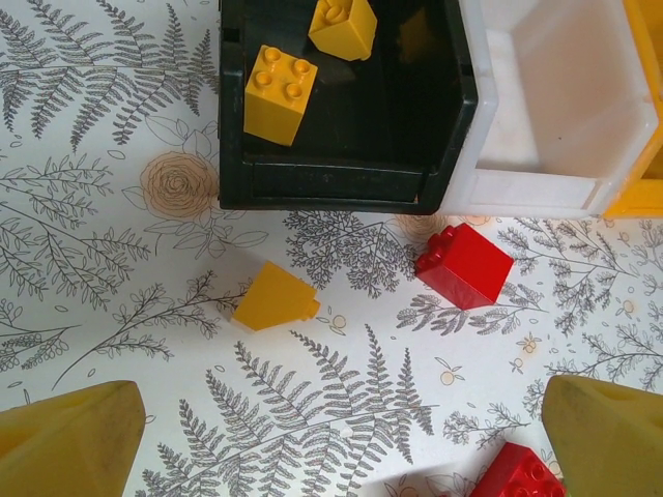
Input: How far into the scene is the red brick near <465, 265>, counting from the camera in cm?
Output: 22.4
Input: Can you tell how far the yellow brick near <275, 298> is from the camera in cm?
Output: 19.0
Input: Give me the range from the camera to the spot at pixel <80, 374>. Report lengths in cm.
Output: 18.6
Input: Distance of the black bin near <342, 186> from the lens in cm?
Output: 20.8
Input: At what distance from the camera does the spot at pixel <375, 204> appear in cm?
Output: 21.9
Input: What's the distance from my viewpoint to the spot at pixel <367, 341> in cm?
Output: 22.9
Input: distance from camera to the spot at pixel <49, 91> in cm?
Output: 21.5
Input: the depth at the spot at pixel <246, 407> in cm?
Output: 20.3
